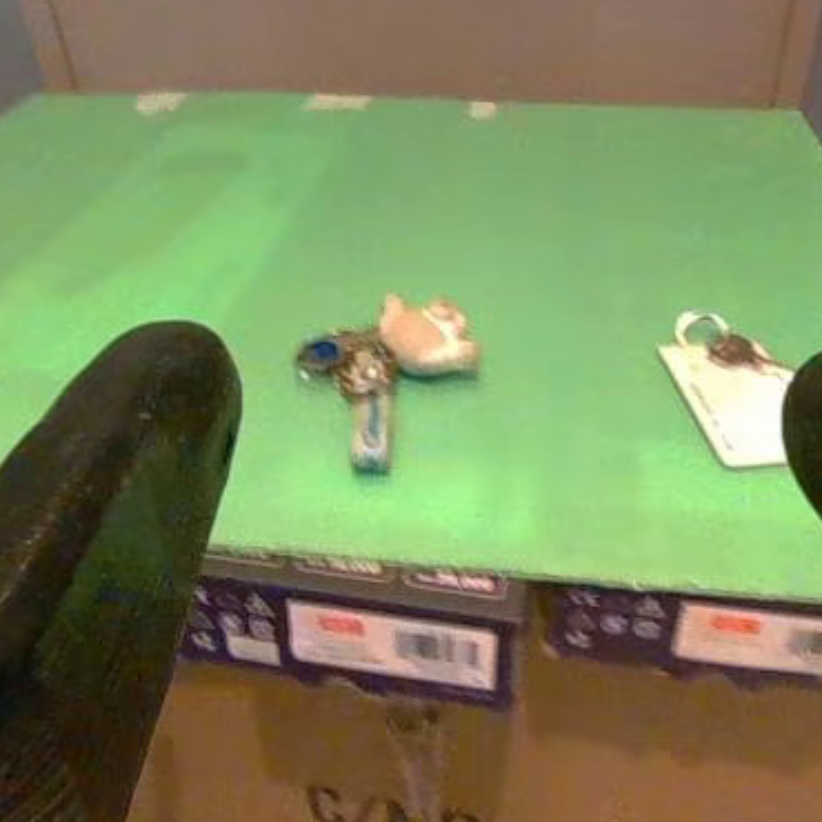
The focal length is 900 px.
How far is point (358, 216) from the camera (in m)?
0.56
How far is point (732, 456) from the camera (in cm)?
36.1
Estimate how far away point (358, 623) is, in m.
0.31
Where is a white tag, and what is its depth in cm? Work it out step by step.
Position in the image: (385, 645)
Edge pixels: (290, 629), (496, 661)
Apparent size = sqrt((496 - 290)^2 + (661 - 629)^2) = 208 px
Physical size: about 7.3 cm
Distance = focal length * physical size / apparent size = 900 * 7.3 / 208 = 31.6 cm
